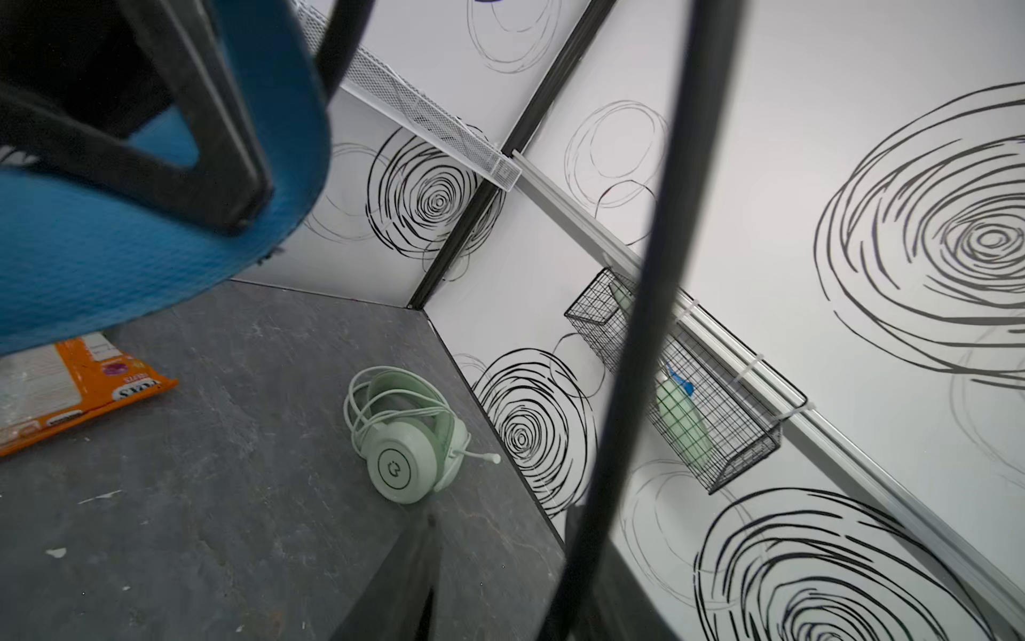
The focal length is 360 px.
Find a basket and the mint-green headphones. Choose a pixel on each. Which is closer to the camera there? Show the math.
Basket: pixel (724, 417), depth ≈ 51.7 cm
Mint-green headphones: pixel (411, 437), depth ≈ 46.3 cm
Depths: 46.3 < 51.7
Closer to the camera: mint-green headphones
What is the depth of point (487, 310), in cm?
86.0
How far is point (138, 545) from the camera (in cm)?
31.2
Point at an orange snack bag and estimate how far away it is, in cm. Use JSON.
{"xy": [76, 395], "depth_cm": 33.7}
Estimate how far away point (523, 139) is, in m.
0.80
